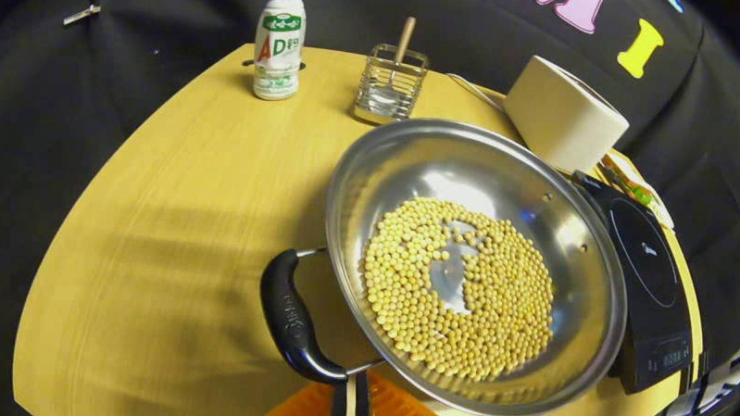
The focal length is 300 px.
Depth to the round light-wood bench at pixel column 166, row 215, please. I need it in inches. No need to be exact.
9 inches

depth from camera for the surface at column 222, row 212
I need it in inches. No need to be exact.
9 inches

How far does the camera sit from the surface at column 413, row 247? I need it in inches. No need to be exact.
10 inches

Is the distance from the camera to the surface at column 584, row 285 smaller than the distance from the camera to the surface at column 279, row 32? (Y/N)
Y

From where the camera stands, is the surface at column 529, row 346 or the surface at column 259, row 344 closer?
The surface at column 259, row 344

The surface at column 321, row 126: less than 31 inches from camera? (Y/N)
Y

